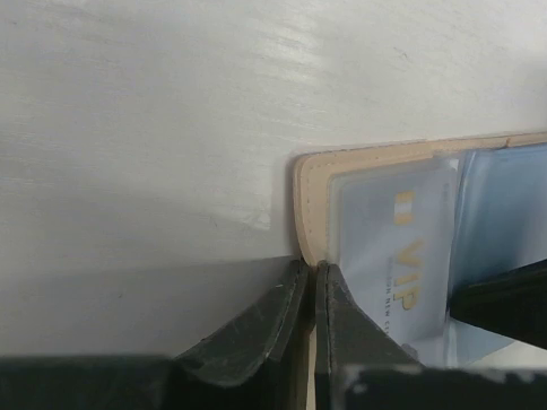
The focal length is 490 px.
In camera coordinates, point [203, 265] has a depth of 13.4 centimeters.
Looking through the camera, point [358, 217] is about 15.5 centimeters away.
The distance from the camera to point [301, 147] is 14.0 centimeters.
